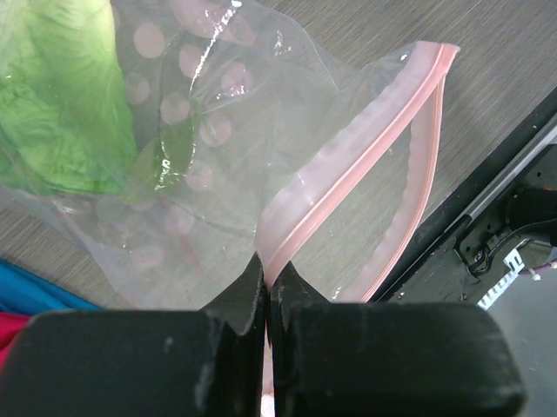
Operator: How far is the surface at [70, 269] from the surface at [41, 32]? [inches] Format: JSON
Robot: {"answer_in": 7.4}
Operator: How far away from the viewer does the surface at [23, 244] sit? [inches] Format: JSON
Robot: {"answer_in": 11.2}
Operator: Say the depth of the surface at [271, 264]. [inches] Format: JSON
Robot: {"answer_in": 4.6}
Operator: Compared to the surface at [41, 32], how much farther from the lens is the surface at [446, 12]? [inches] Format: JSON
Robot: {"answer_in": 5.8}
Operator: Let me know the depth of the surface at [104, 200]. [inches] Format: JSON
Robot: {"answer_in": 11.4}
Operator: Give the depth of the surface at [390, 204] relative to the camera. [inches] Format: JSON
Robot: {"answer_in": 15.3}
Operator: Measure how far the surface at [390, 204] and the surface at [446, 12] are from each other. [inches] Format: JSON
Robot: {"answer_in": 8.7}
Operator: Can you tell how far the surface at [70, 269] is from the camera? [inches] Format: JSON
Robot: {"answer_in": 11.7}
